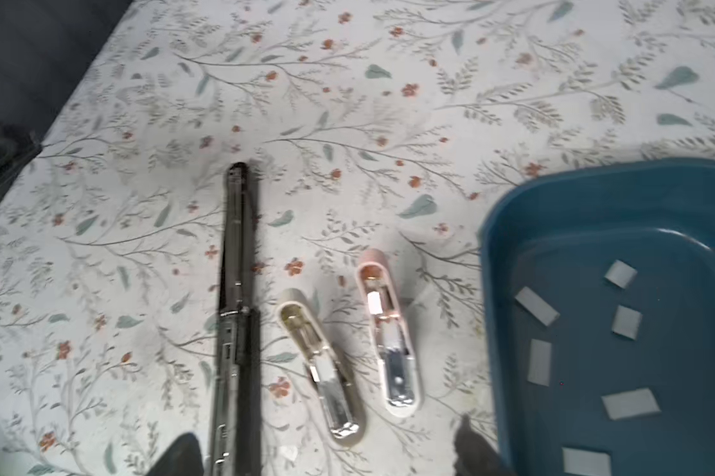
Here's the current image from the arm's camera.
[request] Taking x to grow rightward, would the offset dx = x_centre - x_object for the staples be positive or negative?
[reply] Negative
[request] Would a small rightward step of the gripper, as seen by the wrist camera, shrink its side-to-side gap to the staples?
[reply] Yes
